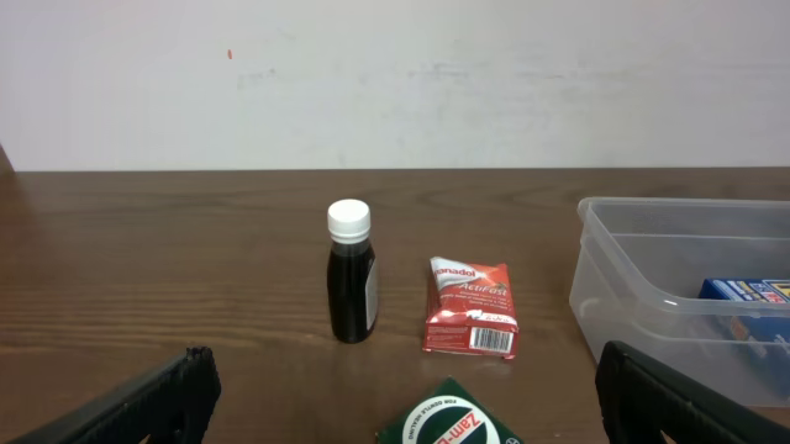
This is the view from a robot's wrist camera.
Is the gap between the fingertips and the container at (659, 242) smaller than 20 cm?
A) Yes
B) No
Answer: B)
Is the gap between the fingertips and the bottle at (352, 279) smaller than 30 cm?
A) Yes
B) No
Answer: A)
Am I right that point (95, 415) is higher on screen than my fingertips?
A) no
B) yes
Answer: A)
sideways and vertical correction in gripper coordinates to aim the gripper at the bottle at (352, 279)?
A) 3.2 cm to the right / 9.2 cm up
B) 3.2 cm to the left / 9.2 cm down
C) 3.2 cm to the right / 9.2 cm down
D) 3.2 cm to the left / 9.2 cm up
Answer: B)
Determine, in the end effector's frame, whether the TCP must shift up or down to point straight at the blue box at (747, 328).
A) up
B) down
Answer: B)
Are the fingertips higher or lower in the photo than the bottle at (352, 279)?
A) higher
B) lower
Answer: B)
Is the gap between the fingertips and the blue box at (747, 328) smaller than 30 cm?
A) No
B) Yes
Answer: B)
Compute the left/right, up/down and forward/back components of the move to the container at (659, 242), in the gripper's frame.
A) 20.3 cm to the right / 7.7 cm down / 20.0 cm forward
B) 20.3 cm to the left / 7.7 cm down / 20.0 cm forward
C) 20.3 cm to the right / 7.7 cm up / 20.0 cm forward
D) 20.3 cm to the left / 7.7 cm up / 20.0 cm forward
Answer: A)
